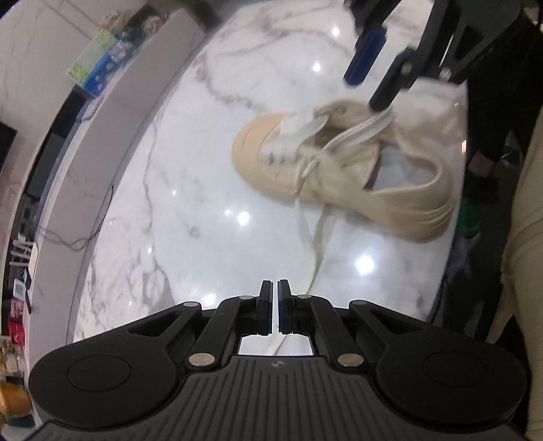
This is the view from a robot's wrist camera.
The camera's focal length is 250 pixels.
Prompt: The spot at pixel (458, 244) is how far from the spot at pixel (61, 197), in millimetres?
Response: 1699 millimetres

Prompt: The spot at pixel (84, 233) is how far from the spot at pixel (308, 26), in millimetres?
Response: 1489 millimetres

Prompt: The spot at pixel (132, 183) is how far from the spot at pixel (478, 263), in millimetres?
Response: 823 millimetres

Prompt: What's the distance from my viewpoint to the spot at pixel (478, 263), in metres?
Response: 0.484 metres

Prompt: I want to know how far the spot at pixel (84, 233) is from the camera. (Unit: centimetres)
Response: 117.1 centimetres

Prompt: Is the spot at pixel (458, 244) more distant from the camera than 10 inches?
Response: yes

